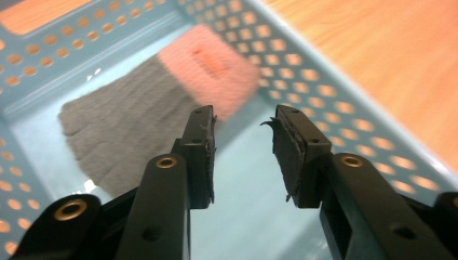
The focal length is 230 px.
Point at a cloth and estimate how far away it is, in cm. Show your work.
Location: (216, 81)
Edges: (77, 159), (244, 59)
Size in the image = √((244 − 77)² + (159 − 59)²) = 195 px
Real size ≈ 16.3 cm
Distance from the camera = focal length × real size / size in the image = 230 × 16.3 / 195 = 19.2 cm
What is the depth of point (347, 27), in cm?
26.2
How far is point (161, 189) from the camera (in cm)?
6.3
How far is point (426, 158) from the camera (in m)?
0.119
